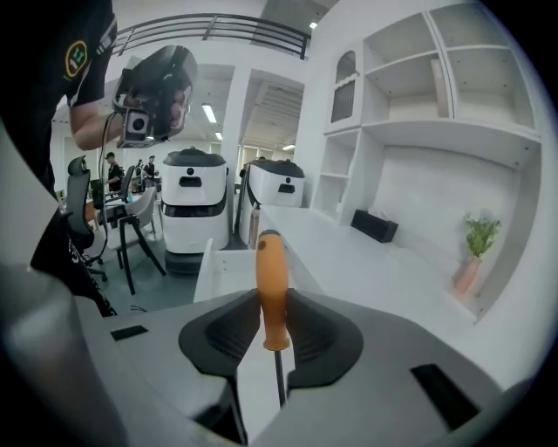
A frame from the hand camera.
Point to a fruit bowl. This image doesn't seem to have a fruit bowl in it.
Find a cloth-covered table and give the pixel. I can't tell, because I don't see any cloth-covered table.
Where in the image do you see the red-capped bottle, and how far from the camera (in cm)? No red-capped bottle in view, so I can't say.
Guess how far the drawer is from the lens. A rough figure will do. I'd say 39 centimetres.
